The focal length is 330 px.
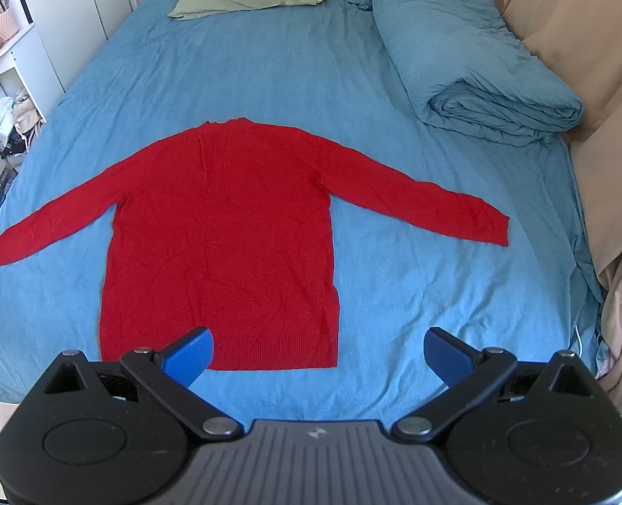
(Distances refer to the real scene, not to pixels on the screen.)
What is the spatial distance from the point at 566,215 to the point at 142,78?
141.0cm

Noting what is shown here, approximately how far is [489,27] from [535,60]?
1.008ft

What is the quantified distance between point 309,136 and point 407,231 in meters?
0.335

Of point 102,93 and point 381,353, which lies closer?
point 381,353

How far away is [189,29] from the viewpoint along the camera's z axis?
1.113 meters

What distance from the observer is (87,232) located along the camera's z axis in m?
0.637

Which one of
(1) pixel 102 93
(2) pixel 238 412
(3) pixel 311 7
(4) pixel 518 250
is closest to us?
(2) pixel 238 412

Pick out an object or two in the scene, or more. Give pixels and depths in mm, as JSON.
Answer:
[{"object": "rolled blue duvet", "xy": [480, 67], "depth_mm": 683}]

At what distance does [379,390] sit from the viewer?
0.494m

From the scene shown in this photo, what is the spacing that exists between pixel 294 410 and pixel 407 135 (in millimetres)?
684

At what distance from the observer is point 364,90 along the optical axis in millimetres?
891

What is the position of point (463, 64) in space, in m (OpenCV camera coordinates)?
(0.382, -0.488, 0.682)

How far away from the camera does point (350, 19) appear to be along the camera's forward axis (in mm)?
1129

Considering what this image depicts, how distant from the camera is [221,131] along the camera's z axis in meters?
0.779

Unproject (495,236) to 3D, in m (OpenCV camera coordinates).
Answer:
(0.402, -0.040, 0.645)

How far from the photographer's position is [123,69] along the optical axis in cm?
99.3

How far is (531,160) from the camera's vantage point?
0.790 meters

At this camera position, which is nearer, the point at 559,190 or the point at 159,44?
the point at 559,190
